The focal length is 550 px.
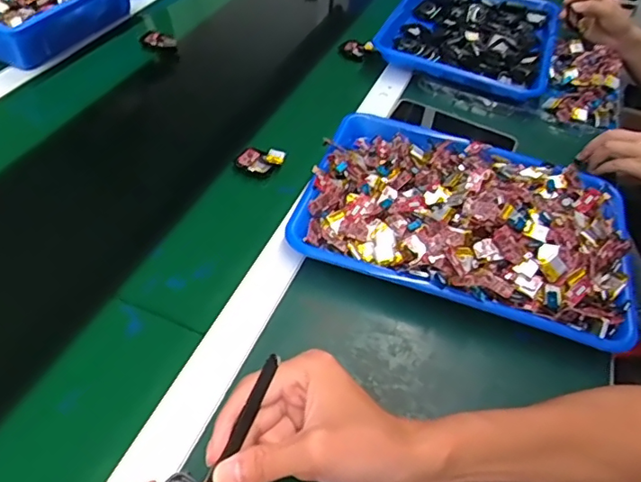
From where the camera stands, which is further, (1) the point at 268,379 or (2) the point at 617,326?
(2) the point at 617,326

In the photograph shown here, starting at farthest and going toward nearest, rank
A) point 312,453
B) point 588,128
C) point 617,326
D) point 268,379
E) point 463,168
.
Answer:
1. point 588,128
2. point 463,168
3. point 617,326
4. point 268,379
5. point 312,453

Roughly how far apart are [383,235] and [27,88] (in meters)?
0.541

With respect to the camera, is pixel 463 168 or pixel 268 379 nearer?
pixel 268 379

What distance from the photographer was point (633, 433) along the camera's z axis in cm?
37.9

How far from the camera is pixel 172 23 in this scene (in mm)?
2593

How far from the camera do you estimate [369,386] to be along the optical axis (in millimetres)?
455

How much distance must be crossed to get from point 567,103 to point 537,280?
39.0 centimetres

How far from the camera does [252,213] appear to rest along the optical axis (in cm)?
58.8

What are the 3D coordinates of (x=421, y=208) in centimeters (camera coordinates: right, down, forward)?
(10.2, -3.3, 55.1)

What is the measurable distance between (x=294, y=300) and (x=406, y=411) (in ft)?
0.447

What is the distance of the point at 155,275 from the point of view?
521 mm

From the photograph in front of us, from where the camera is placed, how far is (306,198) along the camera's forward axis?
0.557 m

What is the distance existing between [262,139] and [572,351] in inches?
15.67

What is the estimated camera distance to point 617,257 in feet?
1.701

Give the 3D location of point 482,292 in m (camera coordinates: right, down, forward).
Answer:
(0.144, 0.046, 0.488)

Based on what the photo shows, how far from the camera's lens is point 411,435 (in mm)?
344

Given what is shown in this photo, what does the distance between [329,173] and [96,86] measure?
41.3 cm

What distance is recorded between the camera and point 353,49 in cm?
83.5

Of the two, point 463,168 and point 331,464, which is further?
point 463,168

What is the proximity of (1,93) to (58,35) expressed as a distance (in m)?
0.111

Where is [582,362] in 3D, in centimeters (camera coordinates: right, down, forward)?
(22.9, 10.6, 47.9)

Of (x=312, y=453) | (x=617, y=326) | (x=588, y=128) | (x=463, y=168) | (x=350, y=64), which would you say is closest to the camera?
(x=312, y=453)
